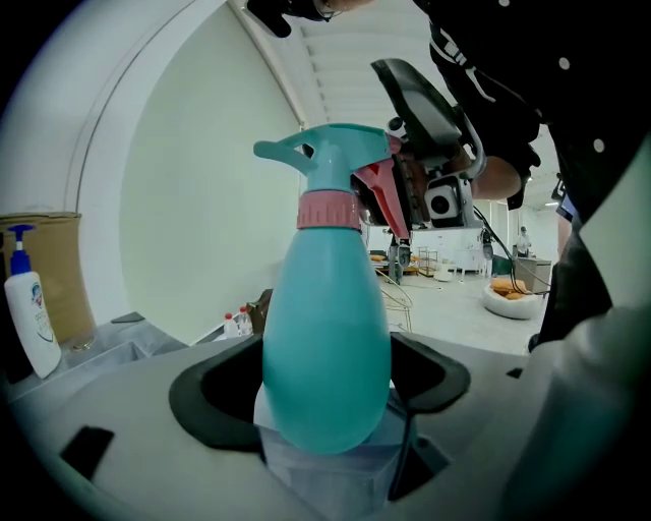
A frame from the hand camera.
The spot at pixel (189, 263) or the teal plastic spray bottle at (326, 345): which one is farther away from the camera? The spot at pixel (189, 263)
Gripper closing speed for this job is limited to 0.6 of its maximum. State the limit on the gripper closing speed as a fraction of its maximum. 0.6 of maximum
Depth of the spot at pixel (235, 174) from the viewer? Roughly 75.1cm
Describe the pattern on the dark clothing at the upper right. It is black with scattered white dots.
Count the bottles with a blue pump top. One
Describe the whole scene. A teal spray bottle with a pink collar and trigger stands upright in the middle of a wide fisheye view, near black gripper parts. A white pump bottle and a cardboard box are on the left, and a mechanical device with a small camera is behind the spray bottle. A bright room with a pale floor and a round white container stretches into the background on the right.
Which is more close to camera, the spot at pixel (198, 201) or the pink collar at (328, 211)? The pink collar at (328, 211)
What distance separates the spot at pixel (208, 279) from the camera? Roughly 62.8cm
